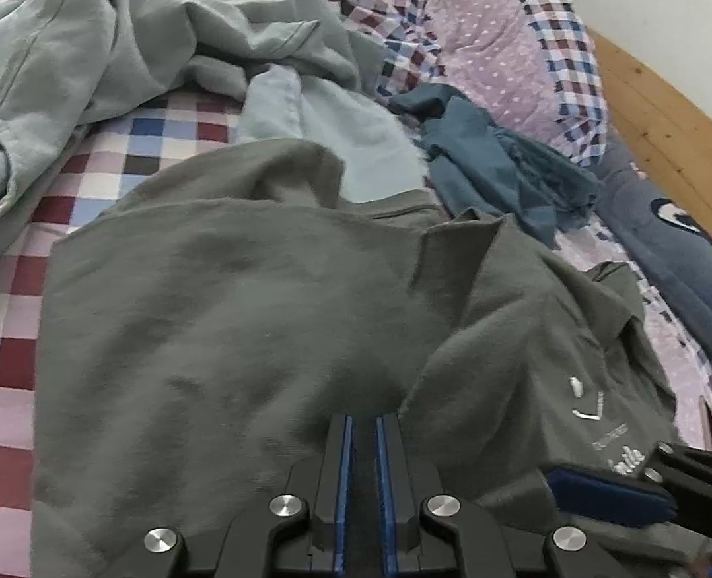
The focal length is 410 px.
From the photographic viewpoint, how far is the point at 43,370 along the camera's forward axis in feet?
0.343

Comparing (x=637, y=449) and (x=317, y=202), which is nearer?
(x=317, y=202)

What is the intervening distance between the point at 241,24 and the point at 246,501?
0.372 metres

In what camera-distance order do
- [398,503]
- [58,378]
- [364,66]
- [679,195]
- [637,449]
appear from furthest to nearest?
[679,195], [364,66], [637,449], [58,378], [398,503]

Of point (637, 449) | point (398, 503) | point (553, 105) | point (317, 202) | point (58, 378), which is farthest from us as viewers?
point (553, 105)

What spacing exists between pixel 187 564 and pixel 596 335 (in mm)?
328

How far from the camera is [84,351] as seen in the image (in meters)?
0.111

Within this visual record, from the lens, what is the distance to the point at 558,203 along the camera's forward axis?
49.0 cm

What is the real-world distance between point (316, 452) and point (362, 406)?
0.022 meters

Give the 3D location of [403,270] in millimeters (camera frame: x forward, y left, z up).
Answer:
(179, -21, 8)

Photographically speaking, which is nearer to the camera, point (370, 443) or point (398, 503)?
point (398, 503)

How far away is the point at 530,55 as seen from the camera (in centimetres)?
61.5

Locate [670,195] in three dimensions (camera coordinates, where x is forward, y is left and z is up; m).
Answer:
(0.814, -0.821, 0.267)

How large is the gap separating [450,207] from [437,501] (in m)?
0.302

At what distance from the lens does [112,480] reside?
0.295 ft

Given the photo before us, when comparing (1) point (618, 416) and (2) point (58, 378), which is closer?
(2) point (58, 378)

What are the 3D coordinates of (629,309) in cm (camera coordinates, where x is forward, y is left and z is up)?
(31.2, -25.0, -1.4)

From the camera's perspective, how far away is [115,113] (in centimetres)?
23.1

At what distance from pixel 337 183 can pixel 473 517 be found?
0.194 metres

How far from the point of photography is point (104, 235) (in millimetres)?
141

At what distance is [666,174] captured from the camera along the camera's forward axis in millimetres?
820

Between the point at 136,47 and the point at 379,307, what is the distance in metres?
0.268

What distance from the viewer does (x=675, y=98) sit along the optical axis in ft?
2.547
